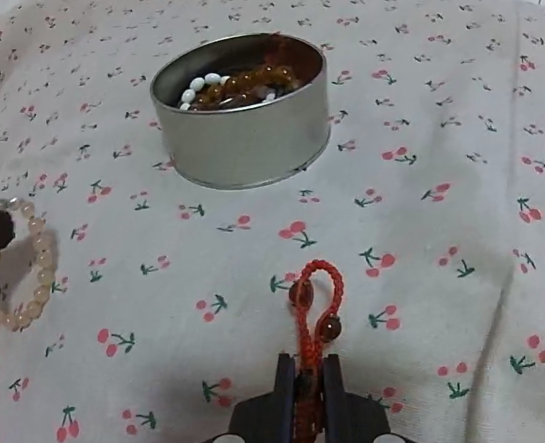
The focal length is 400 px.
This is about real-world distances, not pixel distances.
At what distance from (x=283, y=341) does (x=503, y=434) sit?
0.085 meters

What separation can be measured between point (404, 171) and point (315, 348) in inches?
4.47

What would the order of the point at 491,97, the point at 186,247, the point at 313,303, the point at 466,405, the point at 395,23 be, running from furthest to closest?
the point at 395,23 > the point at 491,97 > the point at 186,247 > the point at 313,303 > the point at 466,405

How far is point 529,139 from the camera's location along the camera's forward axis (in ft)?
0.624

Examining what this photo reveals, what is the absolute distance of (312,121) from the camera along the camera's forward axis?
207mm

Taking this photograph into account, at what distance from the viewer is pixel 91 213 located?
20.8cm

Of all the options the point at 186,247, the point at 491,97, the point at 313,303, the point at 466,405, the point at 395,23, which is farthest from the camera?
the point at 395,23

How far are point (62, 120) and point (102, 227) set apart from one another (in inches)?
5.85

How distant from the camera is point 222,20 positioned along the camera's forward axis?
1.164 ft

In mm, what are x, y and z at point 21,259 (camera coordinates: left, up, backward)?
(147, -17, -201)

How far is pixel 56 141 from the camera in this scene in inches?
10.67

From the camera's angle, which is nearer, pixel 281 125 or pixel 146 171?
pixel 281 125

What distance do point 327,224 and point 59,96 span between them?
0.275 m

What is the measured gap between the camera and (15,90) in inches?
14.27

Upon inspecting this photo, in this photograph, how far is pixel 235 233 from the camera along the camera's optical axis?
0.599 feet

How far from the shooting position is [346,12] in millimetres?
327

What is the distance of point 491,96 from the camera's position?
21.9cm

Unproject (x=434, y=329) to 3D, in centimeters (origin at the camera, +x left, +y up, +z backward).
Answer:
(-5.7, -3.7, -12.9)

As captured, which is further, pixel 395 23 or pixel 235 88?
pixel 395 23

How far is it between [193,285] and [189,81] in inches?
5.68

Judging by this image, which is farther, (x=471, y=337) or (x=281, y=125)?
(x=281, y=125)

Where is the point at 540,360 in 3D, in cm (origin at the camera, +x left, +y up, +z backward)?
(-8.9, -4.5, -10.8)

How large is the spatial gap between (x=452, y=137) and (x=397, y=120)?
0.043 m
